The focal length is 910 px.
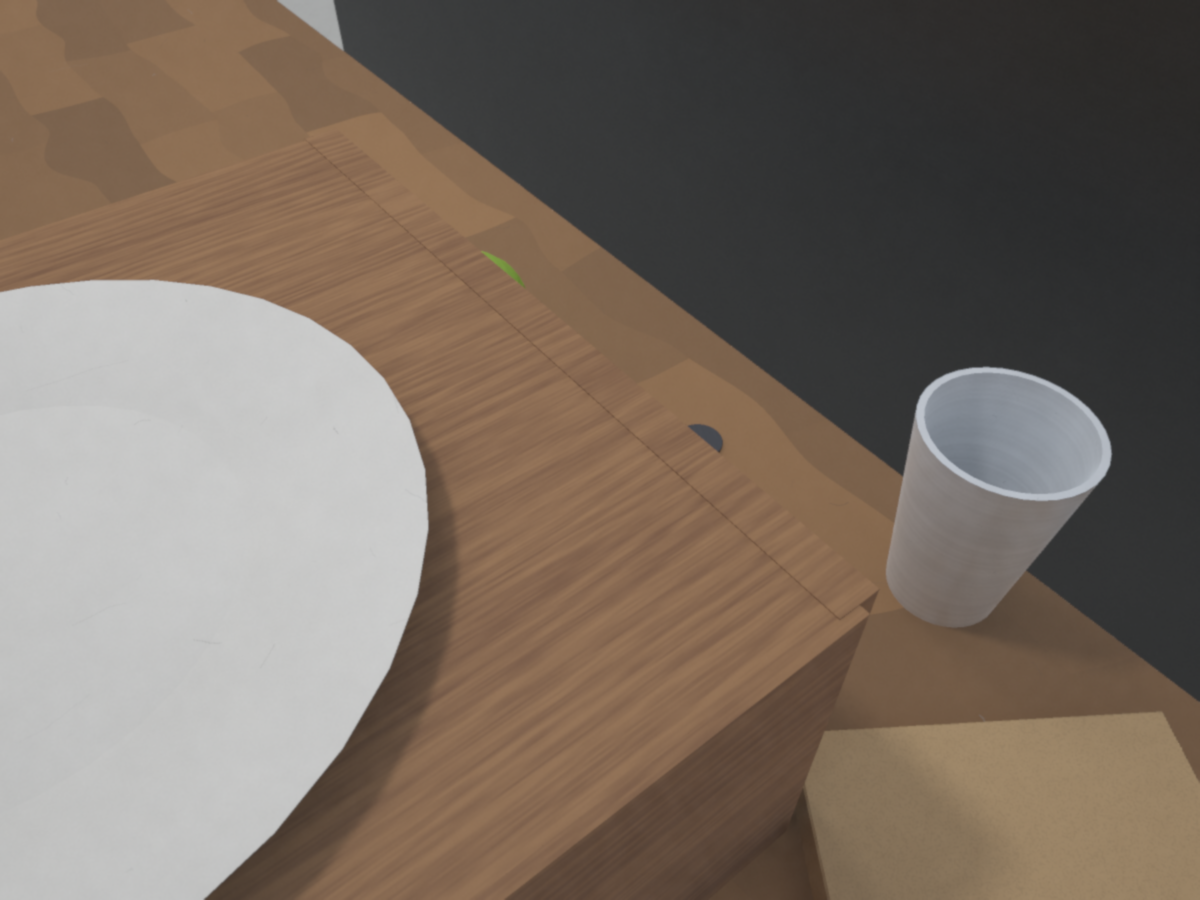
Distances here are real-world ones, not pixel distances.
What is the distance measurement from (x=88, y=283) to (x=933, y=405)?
32.0 centimetres

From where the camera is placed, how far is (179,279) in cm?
33.7

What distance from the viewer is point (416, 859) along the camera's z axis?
0.640 ft

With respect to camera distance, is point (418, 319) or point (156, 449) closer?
point (156, 449)

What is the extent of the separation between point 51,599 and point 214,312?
10.8 cm

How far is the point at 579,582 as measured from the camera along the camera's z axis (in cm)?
24.4

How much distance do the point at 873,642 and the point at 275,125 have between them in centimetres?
60.8

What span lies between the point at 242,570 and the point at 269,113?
2.006 feet

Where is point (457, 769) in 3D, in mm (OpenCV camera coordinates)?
(-33, 73, 209)

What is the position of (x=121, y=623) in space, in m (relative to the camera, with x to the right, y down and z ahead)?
(-0.121, 0.044, 0.231)

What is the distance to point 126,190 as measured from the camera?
66.1cm

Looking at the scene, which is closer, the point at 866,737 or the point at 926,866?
the point at 926,866

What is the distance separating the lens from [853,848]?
320mm

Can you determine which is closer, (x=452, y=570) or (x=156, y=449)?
(x=452, y=570)

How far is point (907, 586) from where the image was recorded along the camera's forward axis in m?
0.403

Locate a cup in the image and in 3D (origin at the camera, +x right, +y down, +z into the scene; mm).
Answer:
(974, 520), at (142, 27, 345)

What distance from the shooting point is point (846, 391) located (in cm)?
86.9

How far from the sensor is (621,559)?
0.818 ft
